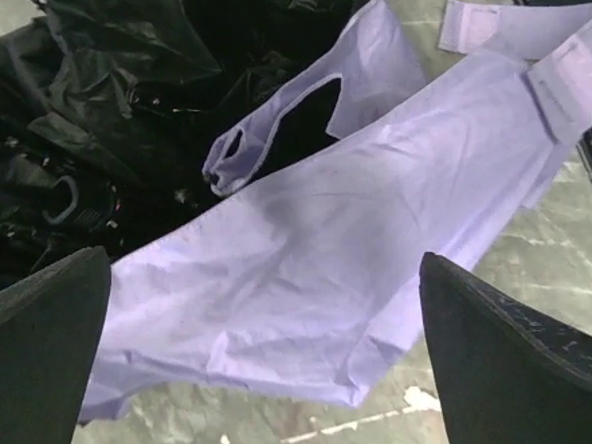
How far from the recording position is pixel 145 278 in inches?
8.42

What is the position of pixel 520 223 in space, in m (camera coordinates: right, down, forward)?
(0.125, 0.001, 0.324)

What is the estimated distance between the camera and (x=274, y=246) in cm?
21.1

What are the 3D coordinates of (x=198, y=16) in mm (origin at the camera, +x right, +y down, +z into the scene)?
(-45, -95, 263)

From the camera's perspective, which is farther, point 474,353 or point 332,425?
point 332,425

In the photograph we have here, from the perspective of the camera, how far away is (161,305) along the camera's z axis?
8.53 inches

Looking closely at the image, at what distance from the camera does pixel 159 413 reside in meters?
0.389

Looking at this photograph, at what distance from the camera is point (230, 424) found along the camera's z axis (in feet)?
1.220

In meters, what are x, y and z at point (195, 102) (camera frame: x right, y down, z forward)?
(-0.047, -0.056, 0.270)

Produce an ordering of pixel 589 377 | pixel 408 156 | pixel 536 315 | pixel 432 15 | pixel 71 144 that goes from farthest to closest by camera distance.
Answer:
pixel 432 15 > pixel 71 144 > pixel 408 156 > pixel 536 315 > pixel 589 377

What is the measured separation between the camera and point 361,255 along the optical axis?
8.46 inches

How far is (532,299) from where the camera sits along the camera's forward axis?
0.320 m

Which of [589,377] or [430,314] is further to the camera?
[430,314]

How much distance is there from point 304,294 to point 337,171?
1.88 inches

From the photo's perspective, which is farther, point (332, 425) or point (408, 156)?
point (332, 425)

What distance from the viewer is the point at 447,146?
0.687 ft

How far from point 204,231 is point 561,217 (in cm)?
20.9

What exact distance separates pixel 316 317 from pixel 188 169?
0.092 metres

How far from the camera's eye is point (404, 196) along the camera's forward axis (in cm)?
21.1

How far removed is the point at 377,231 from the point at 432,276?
7.5cm

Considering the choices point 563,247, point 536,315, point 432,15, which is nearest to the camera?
point 536,315

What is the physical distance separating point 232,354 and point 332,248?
0.058 metres

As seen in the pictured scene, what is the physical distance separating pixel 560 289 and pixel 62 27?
0.284m
